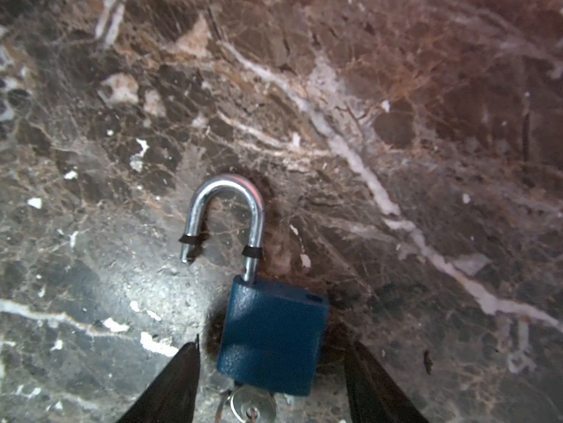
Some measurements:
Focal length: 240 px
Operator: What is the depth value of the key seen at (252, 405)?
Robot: 99 millimeters
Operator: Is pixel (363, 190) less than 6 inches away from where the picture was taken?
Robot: Yep
